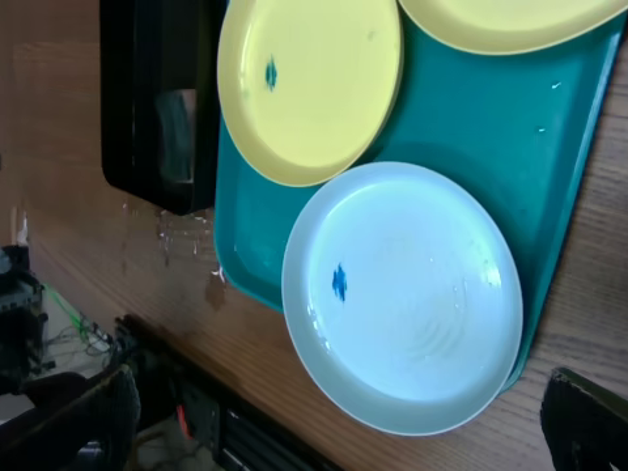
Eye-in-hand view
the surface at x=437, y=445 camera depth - 313 millimeters
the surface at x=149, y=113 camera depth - 508 millimeters
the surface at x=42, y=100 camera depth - 725 millimeters
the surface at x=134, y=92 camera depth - 509 millimeters
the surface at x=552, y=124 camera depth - 233 millimeters
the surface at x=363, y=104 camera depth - 308 millimeters
